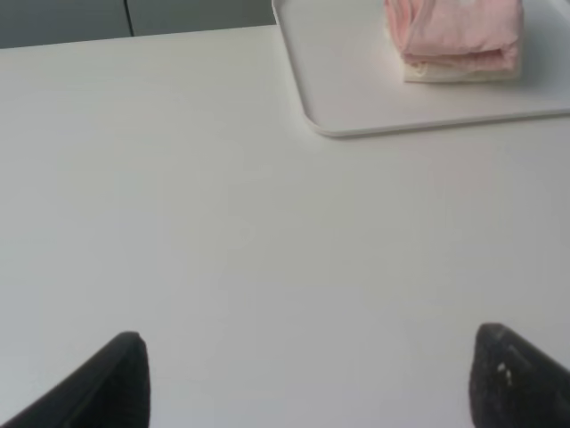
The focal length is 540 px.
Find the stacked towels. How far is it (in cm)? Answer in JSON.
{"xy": [454, 36], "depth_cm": 55.2}
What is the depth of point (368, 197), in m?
0.50
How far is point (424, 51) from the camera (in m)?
0.56
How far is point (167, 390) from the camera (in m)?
0.38
